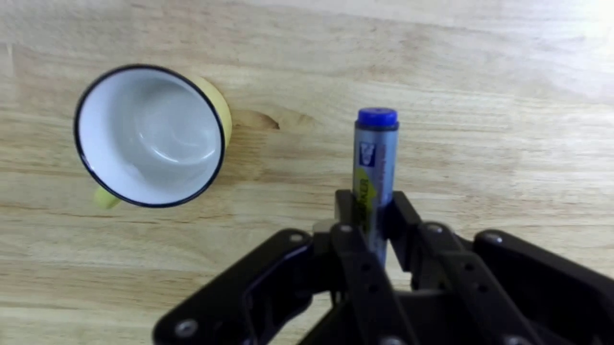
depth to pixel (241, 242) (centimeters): 36
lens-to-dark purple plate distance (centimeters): Not in frame
